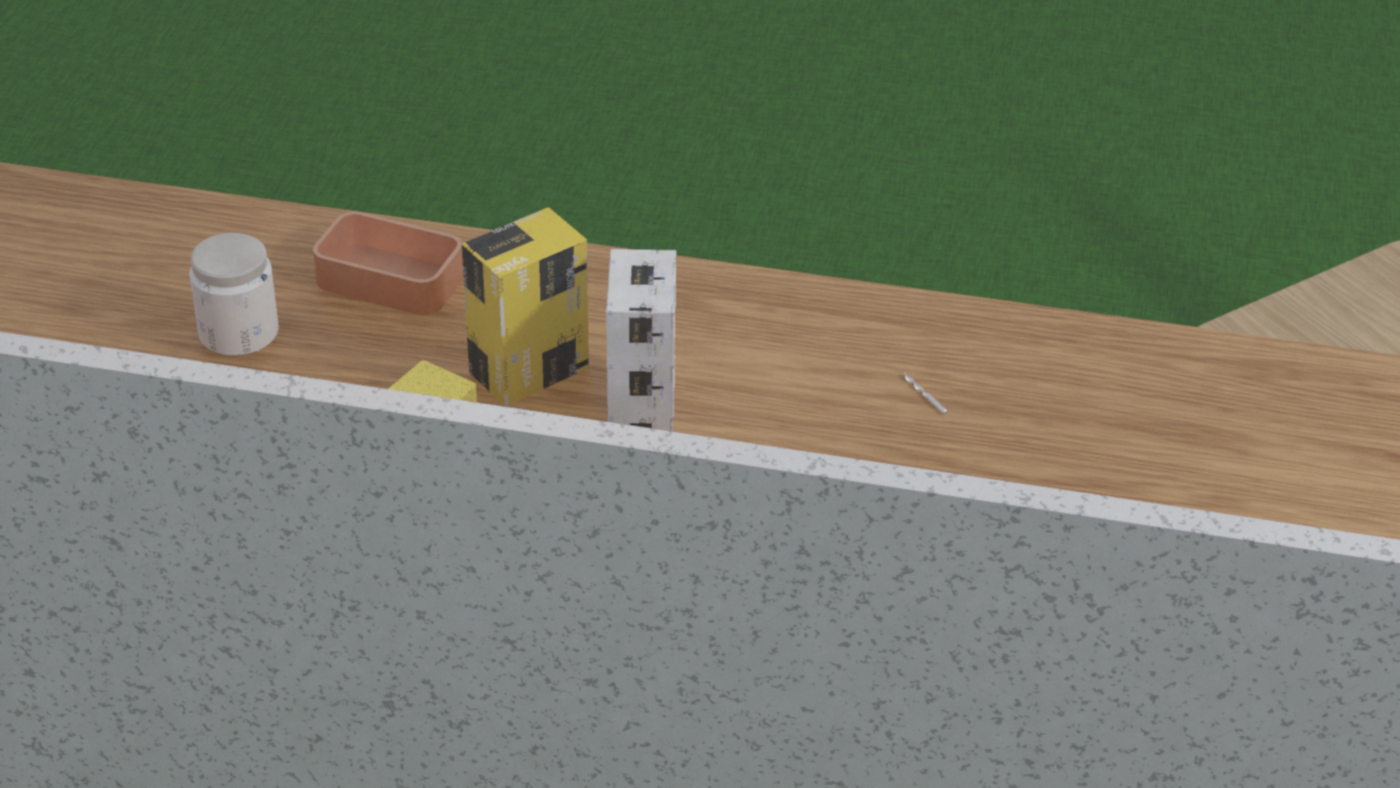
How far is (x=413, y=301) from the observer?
8.030ft

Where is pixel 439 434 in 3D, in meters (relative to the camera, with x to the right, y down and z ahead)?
(-0.162, 0.025, 1.541)

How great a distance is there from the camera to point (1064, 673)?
1.561 m

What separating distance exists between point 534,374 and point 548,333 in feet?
0.148

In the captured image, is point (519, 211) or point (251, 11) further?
point (251, 11)

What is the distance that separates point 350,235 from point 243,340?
20.0cm

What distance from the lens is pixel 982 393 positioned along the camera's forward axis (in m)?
2.376

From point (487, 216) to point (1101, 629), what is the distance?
2688mm

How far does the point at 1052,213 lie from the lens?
13.587 ft

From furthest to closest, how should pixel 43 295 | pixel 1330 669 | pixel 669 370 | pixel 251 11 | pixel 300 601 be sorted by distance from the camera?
pixel 251 11 → pixel 43 295 → pixel 669 370 → pixel 300 601 → pixel 1330 669

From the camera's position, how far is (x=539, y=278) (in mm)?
2284

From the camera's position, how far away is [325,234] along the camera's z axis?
2.487 meters

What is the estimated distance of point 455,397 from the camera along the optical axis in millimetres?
2297

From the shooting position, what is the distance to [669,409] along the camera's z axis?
2290 millimetres

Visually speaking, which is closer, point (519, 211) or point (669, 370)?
point (669, 370)

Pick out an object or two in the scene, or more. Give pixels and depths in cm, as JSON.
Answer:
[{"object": "box", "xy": [641, 338], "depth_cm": 223.6}]

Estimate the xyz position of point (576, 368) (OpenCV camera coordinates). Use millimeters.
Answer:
(-119, -25, 2384)
